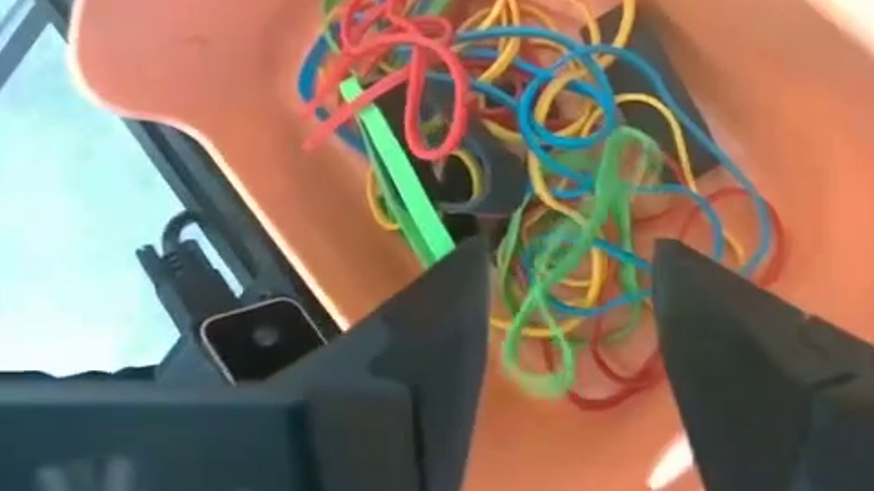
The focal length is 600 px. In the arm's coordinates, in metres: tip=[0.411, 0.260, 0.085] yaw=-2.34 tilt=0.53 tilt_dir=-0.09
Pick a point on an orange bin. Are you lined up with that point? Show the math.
Orange bin: pixel (197, 20)
Spot straight below the gripper: (639, 246)
Error right in the image ≈ -0.134 m
Error up in the image ≈ 0.072 m
Image right, in the arm's axes = (cos(yaw), sin(yaw)) = (cos(-2.34), sin(-2.34)) = (-0.696, -0.718)
Image up, in the arm's axes = (-sin(yaw), cos(yaw)) = (0.718, -0.696)
Move = error right × image right + error up × image up = -0.134 × (-0.696, -0.718) + 0.072 × (0.718, -0.696) = (0.145, 0.046) m
Goal = tip + move = (0.411, 0.260) + (0.145, 0.046) = (0.556, 0.306) m
Distance to move = √(0.145² + 0.046²) = 0.152 m
Lined up (within 0.02 m)? 0.152 ≥ 0.02, so no
